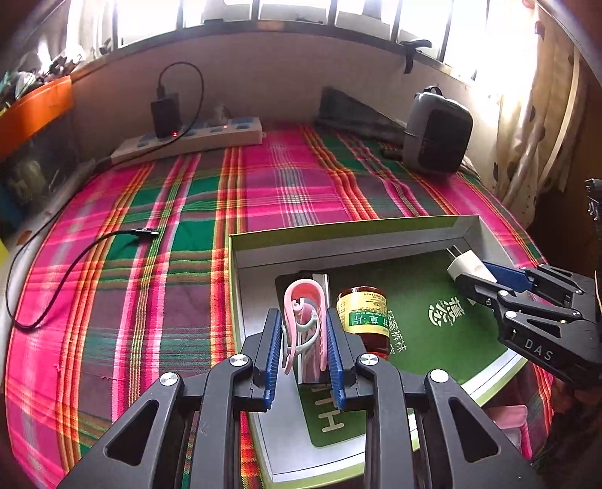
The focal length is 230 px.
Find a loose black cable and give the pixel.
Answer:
(75, 263)

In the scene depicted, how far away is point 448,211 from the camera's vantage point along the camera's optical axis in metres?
0.255

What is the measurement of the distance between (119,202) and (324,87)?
0.396 metres

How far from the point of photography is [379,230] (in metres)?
0.171

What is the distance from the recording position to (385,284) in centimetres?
17.0

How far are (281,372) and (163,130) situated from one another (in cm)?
36.8

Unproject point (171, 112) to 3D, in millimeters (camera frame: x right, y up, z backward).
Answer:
(-197, 220, -264)

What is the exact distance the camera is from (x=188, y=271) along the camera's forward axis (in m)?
0.162

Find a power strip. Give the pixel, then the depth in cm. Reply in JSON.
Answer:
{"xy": [188, 141], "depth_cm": 28.6}

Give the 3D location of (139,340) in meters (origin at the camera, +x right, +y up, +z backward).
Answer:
(-0.110, -0.058, -0.122)

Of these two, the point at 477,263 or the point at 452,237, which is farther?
the point at 452,237

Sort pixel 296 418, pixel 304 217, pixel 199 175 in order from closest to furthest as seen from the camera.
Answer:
pixel 296 418 → pixel 304 217 → pixel 199 175

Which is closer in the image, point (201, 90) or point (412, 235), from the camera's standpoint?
point (412, 235)

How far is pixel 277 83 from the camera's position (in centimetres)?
33.8

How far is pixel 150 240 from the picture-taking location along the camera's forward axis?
179 millimetres

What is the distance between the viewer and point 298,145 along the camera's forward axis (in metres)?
0.330

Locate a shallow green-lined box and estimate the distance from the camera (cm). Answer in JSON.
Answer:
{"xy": [349, 229], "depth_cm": 16.4}

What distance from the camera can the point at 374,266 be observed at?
0.594ft

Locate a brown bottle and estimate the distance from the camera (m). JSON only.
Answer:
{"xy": [363, 315], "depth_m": 0.117}

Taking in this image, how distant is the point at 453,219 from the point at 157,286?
26.3cm

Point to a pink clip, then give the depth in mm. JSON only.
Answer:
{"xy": [301, 312], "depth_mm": 116}

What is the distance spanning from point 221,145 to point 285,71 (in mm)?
192
